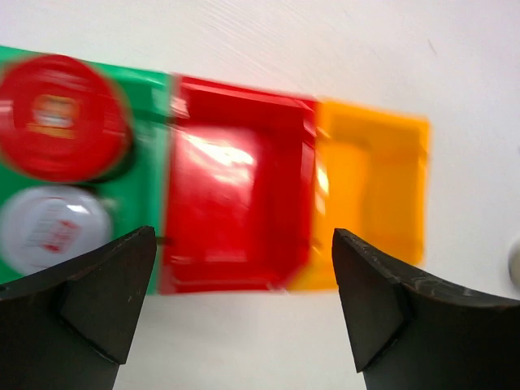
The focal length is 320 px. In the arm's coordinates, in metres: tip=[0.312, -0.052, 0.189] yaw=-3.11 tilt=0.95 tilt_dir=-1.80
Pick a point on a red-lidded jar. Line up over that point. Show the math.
Red-lidded jar: pixel (66, 133)
Where the gripper would land: (189, 218)
Offset right in the picture ≈ -0.081 m
Offset up in the picture ≈ 0.051 m
Picture right, in the arm's axes = (cos(yaw), sin(yaw)) = (cos(-3.11), sin(-3.11)) = (-1.000, -0.032)
Picture up, in the arm's axes = (-sin(yaw), cos(yaw)) = (0.032, -1.000)
Move = offset right · picture right + offset up · picture up = -0.081 · (-1.000, -0.032) + 0.051 · (0.032, -1.000) = (0.083, -0.048) m
Target = tip + move = (0.312, -0.052) + (0.083, -0.048) = (0.395, -0.100) m
Distance to move = √(0.083² + (-0.048)²) = 0.096 m
Already lined up (within 0.02 m)? 0.096 ≥ 0.02, so no
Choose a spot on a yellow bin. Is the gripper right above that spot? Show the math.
Yellow bin: pixel (370, 152)
Where the gripper would land: (189, 218)
Offset right in the picture ≈ 0.205 m
Offset up in the picture ≈ 0.074 m
Picture right, in the arm's axes = (cos(yaw), sin(yaw)) = (cos(-3.11), sin(-3.11)) = (-1.000, -0.032)
Picture up, in the arm's axes = (-sin(yaw), cos(yaw)) = (0.032, -1.000)
Move = offset right · picture right + offset up · picture up = 0.205 · (-1.000, -0.032) + 0.074 · (0.032, -1.000) = (-0.203, -0.081) m
Target = tip + move = (0.312, -0.052) + (-0.203, -0.081) = (0.109, -0.133) m
Distance to move = √((-0.203)² + (-0.081)²) = 0.219 m
Lined up (within 0.02 m)? 0.219 ≥ 0.02, so no
